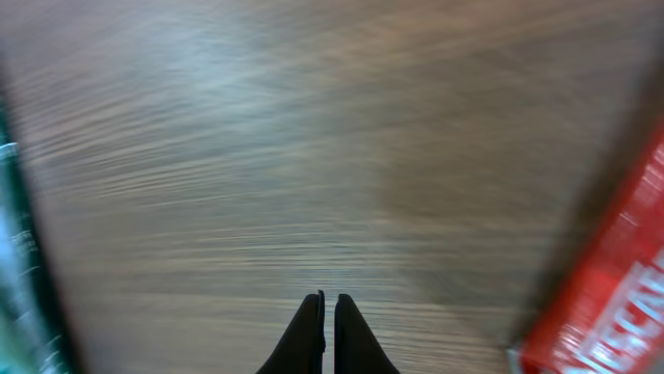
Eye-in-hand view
Would the glossy package at <35, 352> be close enough for the gripper fingertips to reach if they can move at most 370 mm in a straight line? yes
Give the sideways direction in the photo in which the slim red wrapper at <596, 334> must be moved to align with the gripper. left
The slim red wrapper at <596, 334> is where the glossy package at <35, 352> needs to go. Does it have to move closer to the camera or farther from the camera? closer
